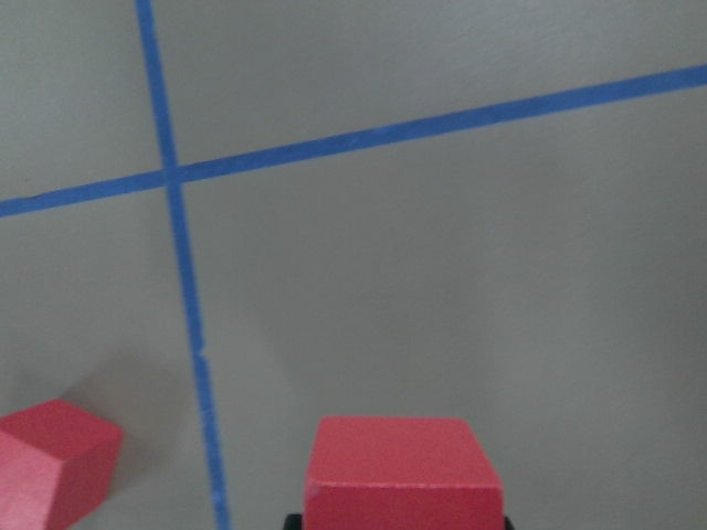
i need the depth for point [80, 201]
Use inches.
About 11.7 inches.
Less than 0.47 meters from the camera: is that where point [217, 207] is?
Yes.
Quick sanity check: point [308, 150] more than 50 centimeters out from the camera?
No.
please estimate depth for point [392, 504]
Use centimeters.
About 12.0 centimeters.
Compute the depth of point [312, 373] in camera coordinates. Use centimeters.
About 27.5 centimeters.
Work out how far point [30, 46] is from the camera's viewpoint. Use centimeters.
About 30.1 centimeters.
